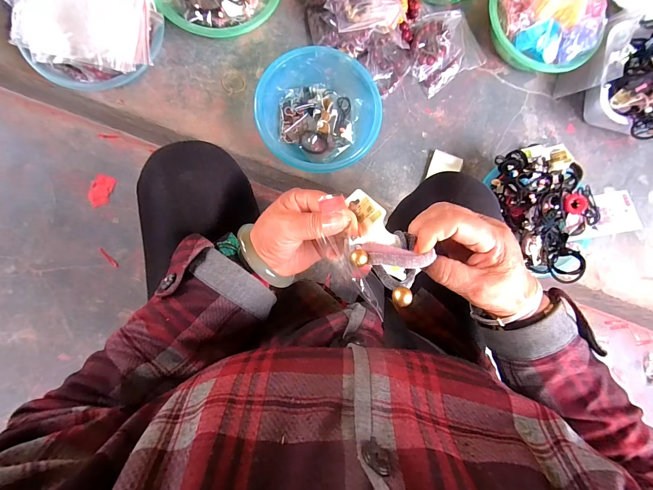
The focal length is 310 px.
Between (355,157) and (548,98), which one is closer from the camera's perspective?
(355,157)

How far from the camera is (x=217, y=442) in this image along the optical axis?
0.165 m

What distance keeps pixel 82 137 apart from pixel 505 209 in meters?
0.961

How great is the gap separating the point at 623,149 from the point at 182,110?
37.57 inches

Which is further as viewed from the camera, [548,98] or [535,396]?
[548,98]

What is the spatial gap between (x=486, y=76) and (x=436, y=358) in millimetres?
675

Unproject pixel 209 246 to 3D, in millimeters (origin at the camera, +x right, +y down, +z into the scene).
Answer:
(-109, 2, 284)

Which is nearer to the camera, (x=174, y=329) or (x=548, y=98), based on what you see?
(x=174, y=329)

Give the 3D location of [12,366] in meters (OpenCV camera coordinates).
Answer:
(-0.727, 0.283, 0.711)

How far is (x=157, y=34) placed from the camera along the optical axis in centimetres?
53.4

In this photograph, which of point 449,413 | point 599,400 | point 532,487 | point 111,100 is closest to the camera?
point 532,487

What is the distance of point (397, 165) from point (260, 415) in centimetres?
55.7

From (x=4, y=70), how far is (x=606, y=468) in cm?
99.0

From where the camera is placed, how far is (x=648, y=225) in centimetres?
68.6

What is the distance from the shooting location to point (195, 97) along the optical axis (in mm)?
599

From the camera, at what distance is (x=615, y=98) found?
24.01 inches

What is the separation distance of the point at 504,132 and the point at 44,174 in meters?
1.064

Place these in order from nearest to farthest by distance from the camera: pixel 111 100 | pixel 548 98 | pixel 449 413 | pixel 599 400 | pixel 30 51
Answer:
pixel 449 413
pixel 599 400
pixel 30 51
pixel 111 100
pixel 548 98

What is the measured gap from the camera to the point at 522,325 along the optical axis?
26.3 centimetres

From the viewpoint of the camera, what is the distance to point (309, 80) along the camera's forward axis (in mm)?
616

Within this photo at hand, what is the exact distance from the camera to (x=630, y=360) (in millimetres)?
839

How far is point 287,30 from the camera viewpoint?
2.050 ft

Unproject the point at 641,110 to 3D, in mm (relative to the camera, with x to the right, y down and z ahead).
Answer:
(605, -259, 589)
